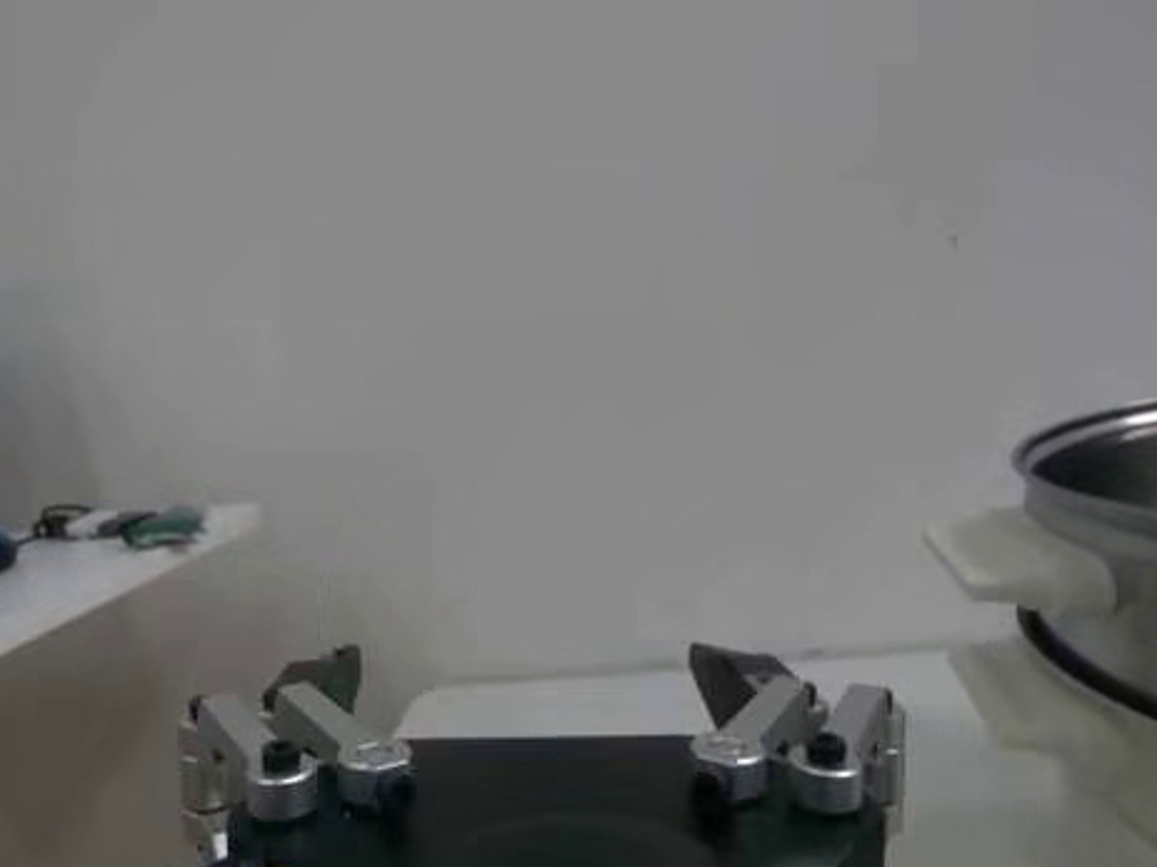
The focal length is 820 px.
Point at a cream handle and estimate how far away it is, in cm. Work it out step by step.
Position in the image: (1013, 563)
Endpoints: (926, 540), (1110, 576)
Span in the image = √((1110 - 926)² + (576 - 540)²) = 187 px
True span ≈ 7.3 cm
Distance from the camera = focal length · true span / span in the image = 820 · 7.3 / 187 = 32.0 cm
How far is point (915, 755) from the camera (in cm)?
52.9
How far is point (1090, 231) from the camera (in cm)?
60.0
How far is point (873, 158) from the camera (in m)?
0.63
